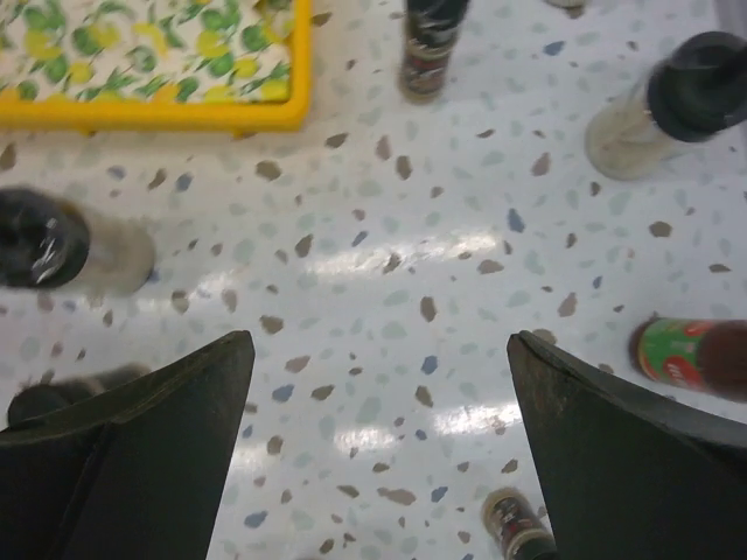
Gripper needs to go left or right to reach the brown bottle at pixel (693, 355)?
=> right
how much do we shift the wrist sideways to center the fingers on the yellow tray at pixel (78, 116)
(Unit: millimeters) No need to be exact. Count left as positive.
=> 216
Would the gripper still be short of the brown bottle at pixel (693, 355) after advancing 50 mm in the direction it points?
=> Yes
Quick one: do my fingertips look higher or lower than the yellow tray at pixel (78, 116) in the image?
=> Lower
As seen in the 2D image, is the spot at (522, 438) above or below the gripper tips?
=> Below
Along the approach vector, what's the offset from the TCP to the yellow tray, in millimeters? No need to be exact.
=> 219
